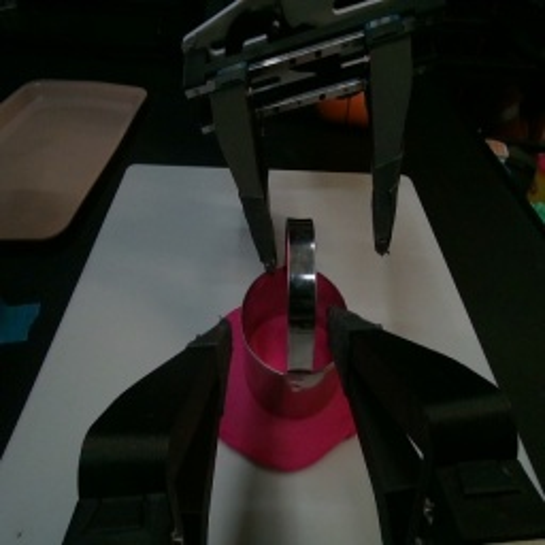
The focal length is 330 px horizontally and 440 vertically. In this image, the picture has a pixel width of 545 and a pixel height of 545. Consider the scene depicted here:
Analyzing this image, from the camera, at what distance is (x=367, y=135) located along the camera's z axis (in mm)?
371

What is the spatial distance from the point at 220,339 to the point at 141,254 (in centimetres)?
15.5

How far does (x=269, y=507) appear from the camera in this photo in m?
0.16

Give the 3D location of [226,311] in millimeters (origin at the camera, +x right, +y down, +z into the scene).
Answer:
(-31, 19, 224)

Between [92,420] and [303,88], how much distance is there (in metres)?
0.18

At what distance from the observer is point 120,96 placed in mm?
392

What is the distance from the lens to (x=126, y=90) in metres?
0.39

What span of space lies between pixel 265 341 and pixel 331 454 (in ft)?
0.20

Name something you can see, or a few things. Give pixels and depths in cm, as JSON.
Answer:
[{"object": "dough", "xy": [288, 446], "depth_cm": 17.1}, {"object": "cutter", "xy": [303, 299], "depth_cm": 14.5}]

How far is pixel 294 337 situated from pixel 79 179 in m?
0.26

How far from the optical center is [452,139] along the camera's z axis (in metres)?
0.37

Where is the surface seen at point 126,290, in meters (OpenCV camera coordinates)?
(-0.102, 0.009, 0.231)

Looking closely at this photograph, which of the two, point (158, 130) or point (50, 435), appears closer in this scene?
point (50, 435)

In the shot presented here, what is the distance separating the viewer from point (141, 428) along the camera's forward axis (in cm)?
7.3

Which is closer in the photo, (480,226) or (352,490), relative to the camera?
(352,490)

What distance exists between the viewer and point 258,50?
169 mm

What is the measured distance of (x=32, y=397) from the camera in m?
0.18
